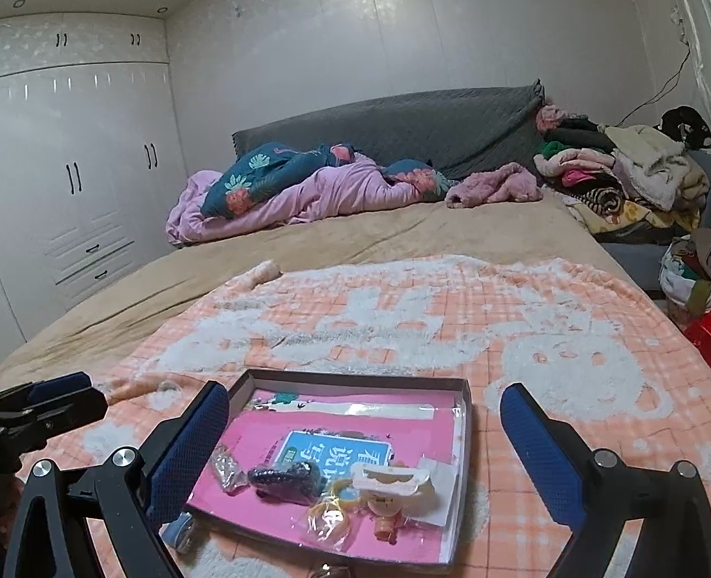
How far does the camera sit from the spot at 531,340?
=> 460 millimeters
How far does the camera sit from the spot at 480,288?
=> 654 millimeters
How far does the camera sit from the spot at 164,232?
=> 2511 millimeters
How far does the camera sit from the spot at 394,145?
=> 1941 millimeters
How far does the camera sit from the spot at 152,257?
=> 2399 millimeters
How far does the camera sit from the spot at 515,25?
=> 1478 millimeters
